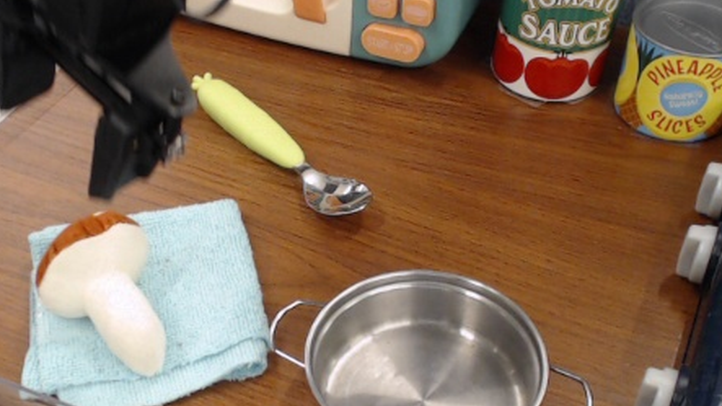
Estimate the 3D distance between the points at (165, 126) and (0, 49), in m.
0.07
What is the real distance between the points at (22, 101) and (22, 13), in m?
0.05
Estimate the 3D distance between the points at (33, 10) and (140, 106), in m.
0.06
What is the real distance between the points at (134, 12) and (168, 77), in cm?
2.5
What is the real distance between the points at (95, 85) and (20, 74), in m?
0.05
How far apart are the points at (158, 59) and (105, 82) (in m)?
0.03
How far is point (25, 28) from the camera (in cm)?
36.7
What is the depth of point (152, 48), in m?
0.35
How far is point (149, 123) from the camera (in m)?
0.35
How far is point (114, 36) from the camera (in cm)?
34.1
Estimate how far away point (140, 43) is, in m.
0.35
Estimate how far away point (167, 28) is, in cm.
35.4
